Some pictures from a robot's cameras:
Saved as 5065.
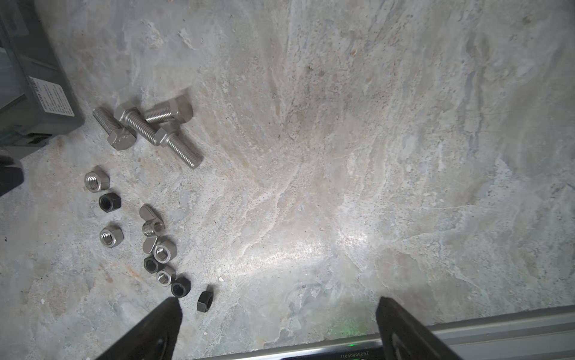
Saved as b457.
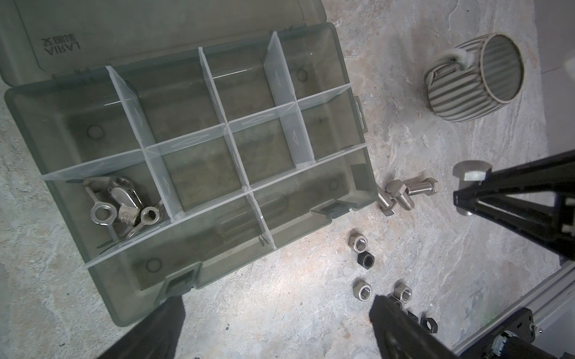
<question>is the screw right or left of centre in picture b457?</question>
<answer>right</answer>
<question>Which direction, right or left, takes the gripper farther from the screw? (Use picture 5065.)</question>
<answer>right</answer>
